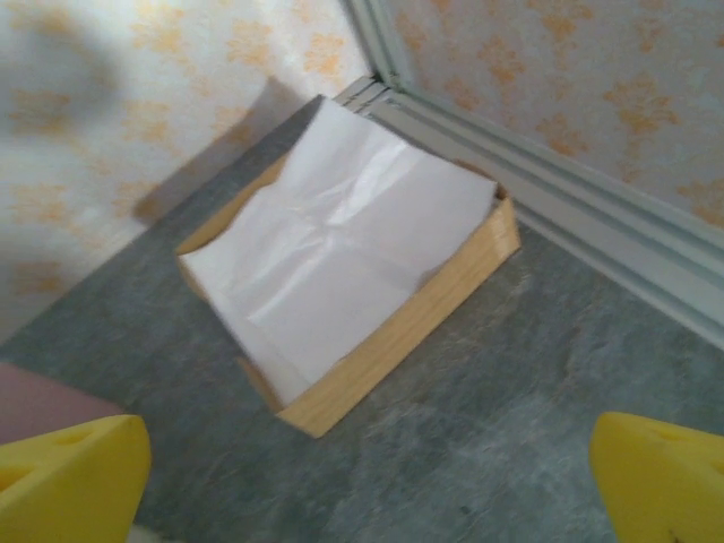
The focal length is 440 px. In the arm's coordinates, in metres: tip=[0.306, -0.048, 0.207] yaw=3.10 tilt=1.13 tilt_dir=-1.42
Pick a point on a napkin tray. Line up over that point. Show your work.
Napkin tray: at (397, 345)
Going straight down, the gripper lands at: (506, 530)
Offset right in the image: about -0.050 m
Offset up in the image: about 0.109 m
Image right, in the arm's axes = (cos(yaw), sin(yaw)) = (cos(3.10), sin(3.10)) = (-0.999, 0.042)
Image up, in the arm's axes = (-sin(yaw), cos(yaw)) = (-0.042, -0.999)
Move = offset right * image right + offset up * image up = -0.050 * (-0.999, 0.042) + 0.109 * (-0.042, -0.999) = (0.045, -0.111) m
New position = tip + move = (0.306, -0.048) + (0.045, -0.111) = (0.351, -0.159) m
Distance to move = sqrt(0.045^2 + (-0.111)^2) = 0.120 m
Already lined up (within 0.02 m)? 0.120 >= 0.02, so no
